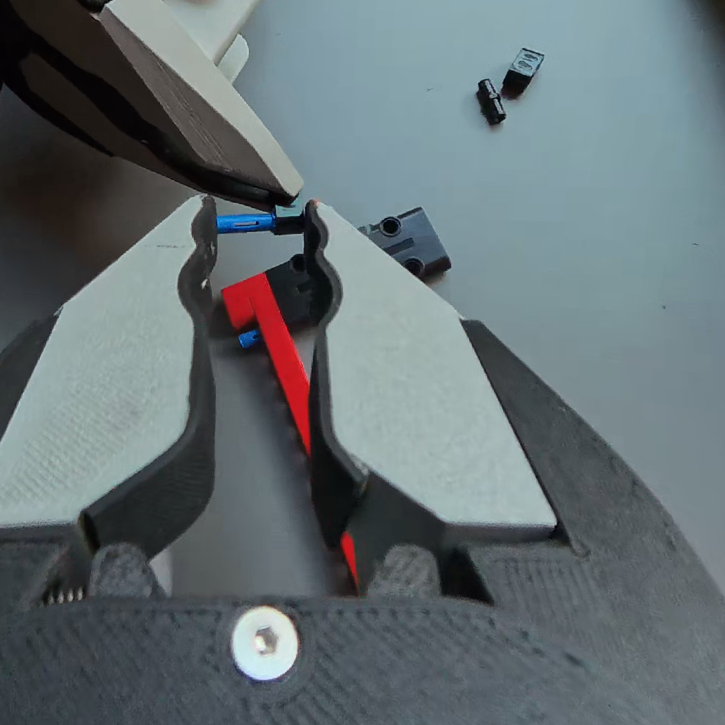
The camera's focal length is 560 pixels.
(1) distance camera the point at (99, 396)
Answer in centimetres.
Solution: 7.6 cm
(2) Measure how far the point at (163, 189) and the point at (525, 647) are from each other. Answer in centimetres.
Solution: 18.5 cm
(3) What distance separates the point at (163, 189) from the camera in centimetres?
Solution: 19.3 cm
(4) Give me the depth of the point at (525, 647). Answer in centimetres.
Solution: 5.9 cm
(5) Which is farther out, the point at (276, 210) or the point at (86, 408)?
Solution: The point at (276, 210)
